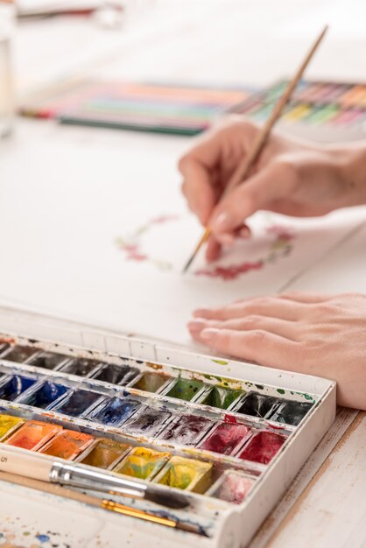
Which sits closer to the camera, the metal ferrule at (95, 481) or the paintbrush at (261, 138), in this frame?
metal ferrule
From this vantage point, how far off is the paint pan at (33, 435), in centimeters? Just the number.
61.6
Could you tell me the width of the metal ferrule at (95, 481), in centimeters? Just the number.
0.8
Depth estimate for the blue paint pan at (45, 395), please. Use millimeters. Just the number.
652
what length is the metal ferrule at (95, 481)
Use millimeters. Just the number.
40
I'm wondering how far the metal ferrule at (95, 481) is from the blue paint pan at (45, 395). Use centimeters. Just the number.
8.5
